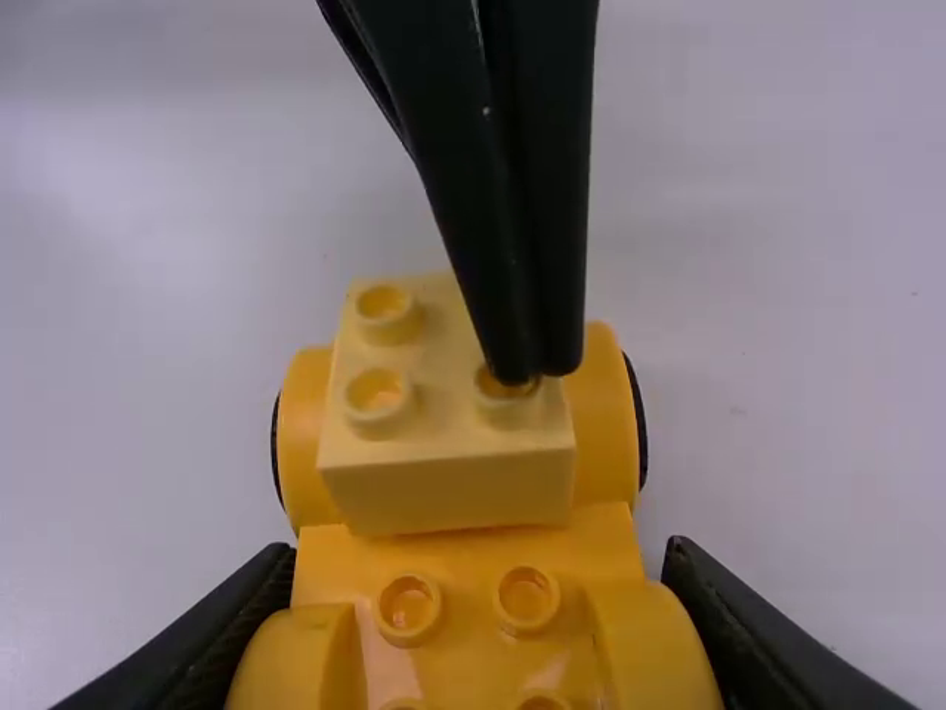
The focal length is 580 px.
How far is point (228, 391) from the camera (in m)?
0.135
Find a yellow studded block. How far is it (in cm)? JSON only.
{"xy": [432, 447], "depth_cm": 7.3}
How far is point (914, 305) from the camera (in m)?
0.132
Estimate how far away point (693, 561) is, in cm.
8.1
